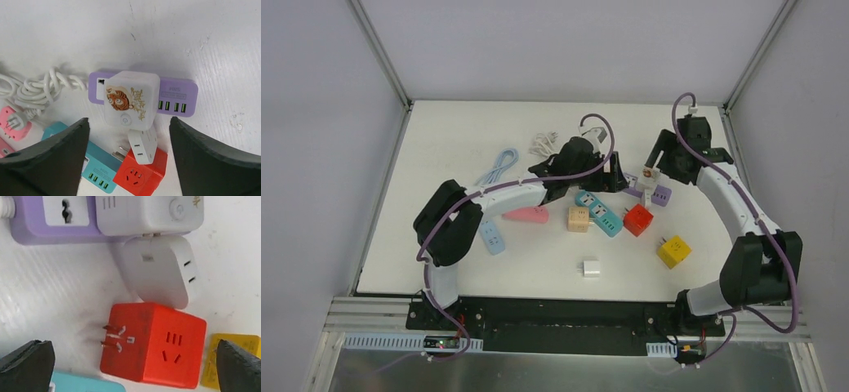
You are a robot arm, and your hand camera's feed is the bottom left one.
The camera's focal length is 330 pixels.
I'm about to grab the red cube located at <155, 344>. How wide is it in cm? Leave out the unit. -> 7.9
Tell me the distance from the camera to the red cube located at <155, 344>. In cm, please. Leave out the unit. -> 24.2
